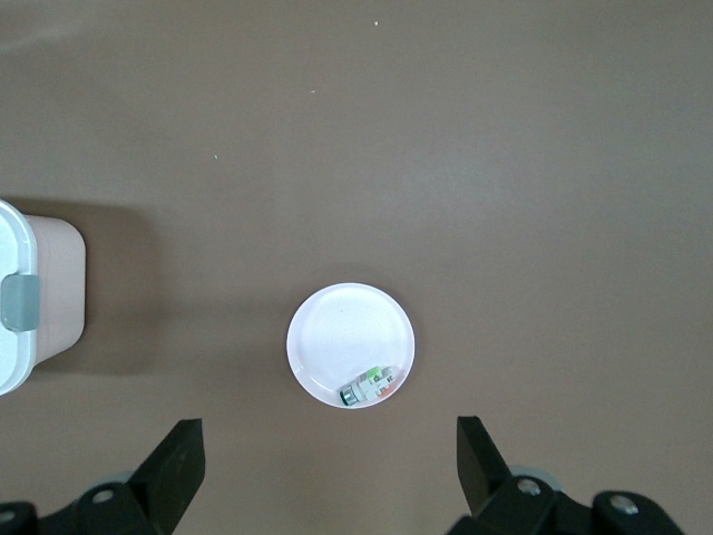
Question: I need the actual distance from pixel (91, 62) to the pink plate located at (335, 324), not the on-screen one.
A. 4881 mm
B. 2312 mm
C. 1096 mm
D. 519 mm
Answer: D. 519 mm

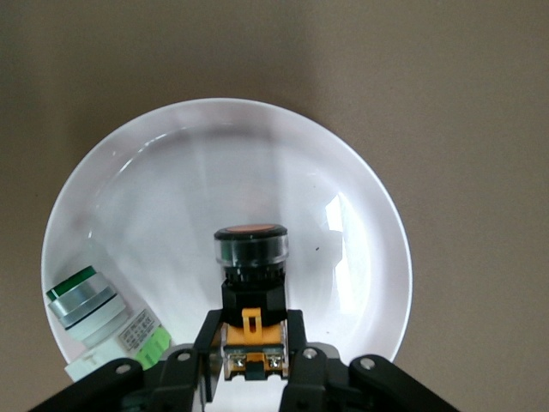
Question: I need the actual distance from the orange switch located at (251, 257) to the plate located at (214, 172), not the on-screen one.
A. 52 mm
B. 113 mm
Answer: A. 52 mm

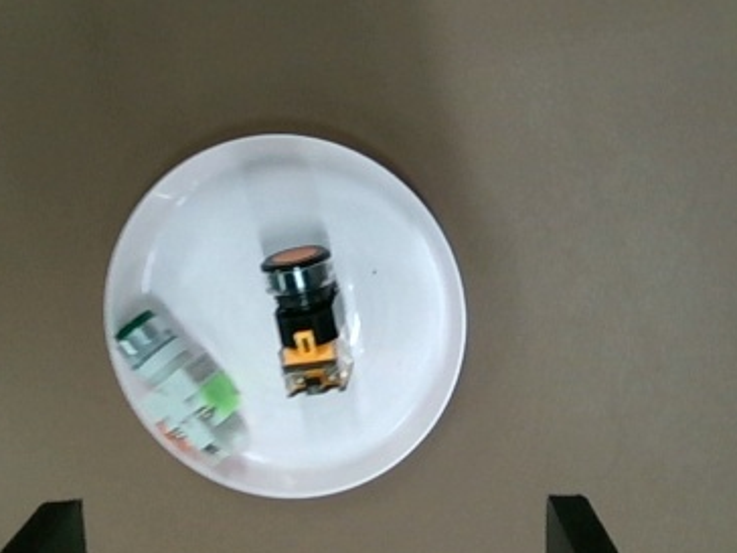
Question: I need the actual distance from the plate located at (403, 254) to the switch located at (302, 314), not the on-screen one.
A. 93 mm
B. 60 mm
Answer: B. 60 mm

